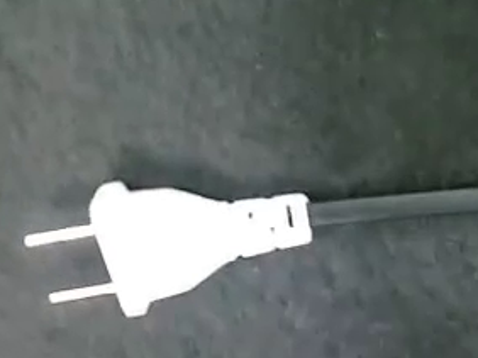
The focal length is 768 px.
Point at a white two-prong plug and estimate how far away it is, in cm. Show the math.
Location: (184, 231)
Endpoints: (152, 189), (194, 287)
Span in the image = √((194 − 152)² + (287 − 189)²) = 107 px
Physical span ≈ 2.2 cm
Distance = focal length × physical span / span in the image = 768 × 2.2 / 107 = 15.8 cm
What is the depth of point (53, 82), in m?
0.14
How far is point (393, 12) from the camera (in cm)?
13.4
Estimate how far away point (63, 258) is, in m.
0.16
